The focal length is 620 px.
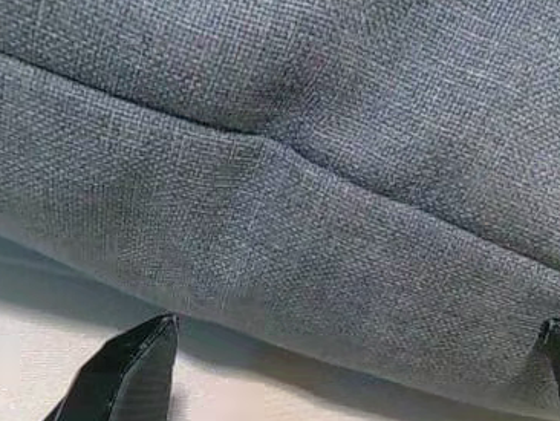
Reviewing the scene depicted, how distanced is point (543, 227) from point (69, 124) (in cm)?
7.6

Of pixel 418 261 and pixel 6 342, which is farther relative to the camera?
pixel 6 342

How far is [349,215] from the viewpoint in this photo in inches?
3.80

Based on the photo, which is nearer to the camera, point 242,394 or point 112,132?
point 112,132

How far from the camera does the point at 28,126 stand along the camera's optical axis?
0.096 m

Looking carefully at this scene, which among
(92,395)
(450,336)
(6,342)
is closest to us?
(92,395)

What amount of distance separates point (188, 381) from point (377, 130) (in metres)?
0.091

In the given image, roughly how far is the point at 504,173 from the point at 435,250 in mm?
16

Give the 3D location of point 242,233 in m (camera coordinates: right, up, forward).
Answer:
(-0.006, -0.004, 0.101)

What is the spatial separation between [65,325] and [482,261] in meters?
0.103

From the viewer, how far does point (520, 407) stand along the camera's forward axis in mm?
121

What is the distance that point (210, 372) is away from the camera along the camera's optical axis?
15.6 cm

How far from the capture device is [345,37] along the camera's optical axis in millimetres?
91

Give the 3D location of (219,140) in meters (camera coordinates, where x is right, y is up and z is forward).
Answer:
(-0.009, 0.010, 0.091)

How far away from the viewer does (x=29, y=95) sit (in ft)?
0.306

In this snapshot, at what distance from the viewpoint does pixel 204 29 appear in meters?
0.089

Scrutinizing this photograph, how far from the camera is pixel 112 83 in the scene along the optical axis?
0.302 feet

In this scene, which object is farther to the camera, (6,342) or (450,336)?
(6,342)

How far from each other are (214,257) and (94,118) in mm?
29

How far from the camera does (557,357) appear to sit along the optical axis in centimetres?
10.2

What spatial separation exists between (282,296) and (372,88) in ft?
0.129

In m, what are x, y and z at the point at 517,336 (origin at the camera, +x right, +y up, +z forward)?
(0.043, -0.023, 0.108)

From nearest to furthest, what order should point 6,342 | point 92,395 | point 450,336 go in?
point 92,395
point 450,336
point 6,342
